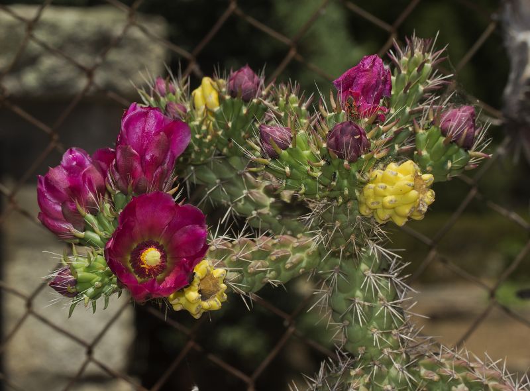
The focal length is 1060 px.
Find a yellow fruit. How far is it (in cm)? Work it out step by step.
Location: (397, 193)
Endpoints: (359, 203), (432, 183)
Span in pixels = √((432 − 359)² + (203 − 183)²) = 76 px
True span ≈ 3.8 cm
Distance = focal length × true span / span in pixels = 1060 × 3.8 / 76 = 53.0 cm
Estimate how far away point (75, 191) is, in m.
0.546
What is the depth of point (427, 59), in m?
0.605
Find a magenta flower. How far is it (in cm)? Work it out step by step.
Location: (156, 246)
Endpoints: (131, 293), (177, 205)
Span in pixels = √((177 − 131)² + (293 − 205)²) = 99 px
True span ≈ 4.9 cm
Distance = focal length × true span / span in pixels = 1060 × 4.9 / 99 = 52.5 cm
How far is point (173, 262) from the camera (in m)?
0.523
